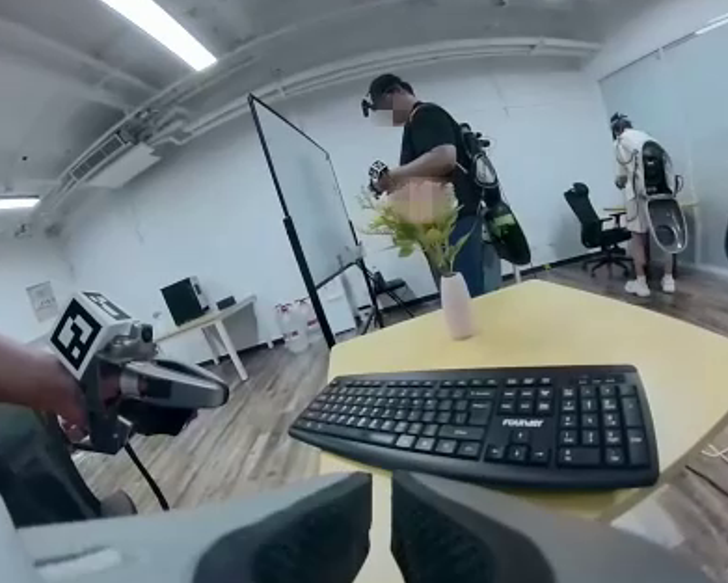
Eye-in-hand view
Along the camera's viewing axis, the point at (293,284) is 11.9ft out.
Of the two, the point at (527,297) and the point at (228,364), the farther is the point at (228,364).
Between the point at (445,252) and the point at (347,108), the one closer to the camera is the point at (445,252).
